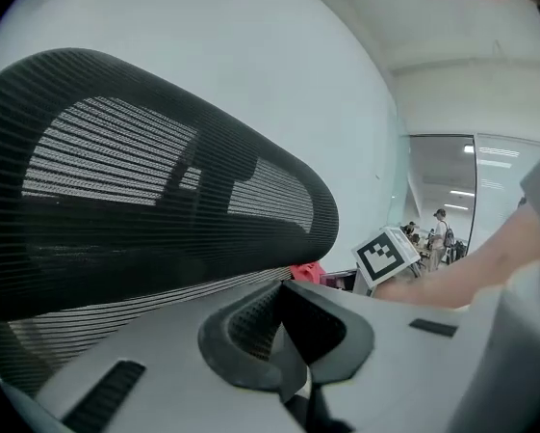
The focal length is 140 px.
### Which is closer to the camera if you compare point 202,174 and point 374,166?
point 202,174

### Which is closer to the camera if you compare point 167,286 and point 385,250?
point 167,286

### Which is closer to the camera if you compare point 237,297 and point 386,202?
point 237,297

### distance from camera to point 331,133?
About 23.9 inches from the camera.

